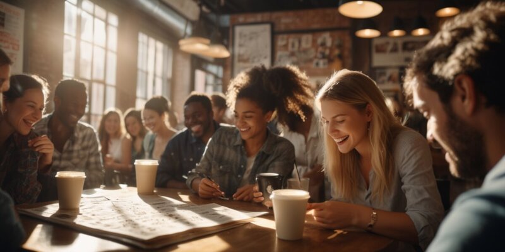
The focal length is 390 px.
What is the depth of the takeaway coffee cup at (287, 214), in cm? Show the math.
Edges: (289, 188), (289, 240)
True span: about 14.6 cm
Apparent span = 240 - 188 = 52 px
Depth = focal length * true span / apparent span = 390 * 14.6 / 52 = 109.5 cm
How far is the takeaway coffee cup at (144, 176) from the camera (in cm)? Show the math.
Edges: (146, 159), (146, 194)
True span: about 16.1 cm
Apparent span = 194 - 159 = 35 px
Depth = focal length * true span / apparent span = 390 * 16.1 / 35 = 179.4 cm
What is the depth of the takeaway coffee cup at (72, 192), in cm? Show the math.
Edges: (70, 171), (70, 210)
True span: about 13.7 cm
Apparent span = 210 - 171 = 39 px
Depth = focal length * true span / apparent span = 390 * 13.7 / 39 = 137.0 cm
